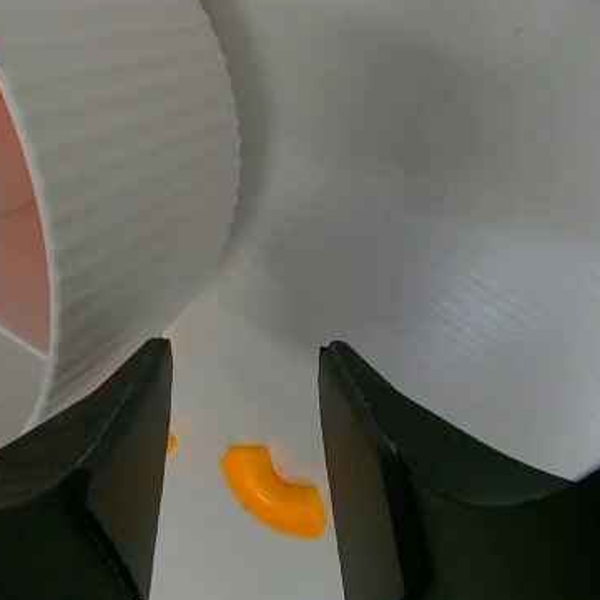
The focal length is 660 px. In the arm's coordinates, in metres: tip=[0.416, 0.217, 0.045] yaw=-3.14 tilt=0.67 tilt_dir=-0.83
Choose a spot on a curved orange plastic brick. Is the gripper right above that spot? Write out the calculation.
Curved orange plastic brick: pixel (290, 507)
Where the gripper would land: (336, 264)
Error right in the picture ≈ -0.011 m
Error up in the picture ≈ -0.096 m
Picture right, in the arm's axes = (cos(yaw), sin(yaw)) = (cos(-3.14), sin(-3.14)) = (-1.000, -0.002)
Picture up, in the arm's axes = (-sin(yaw), cos(yaw)) = (0.002, -1.000)
Move = error right × picture right + error up × picture up = -0.011 × (-1.000, -0.002) + (-0.096) × (0.002, -1.000) = (0.011, 0.096) m
Goal = tip + move = (0.416, 0.217) + (0.011, 0.096) = (0.427, 0.313) m
Length of the move = √(0.011² + 0.096²) = 0.097 m
Lined up (within 0.02 m)? 0.097 ≥ 0.02, so no
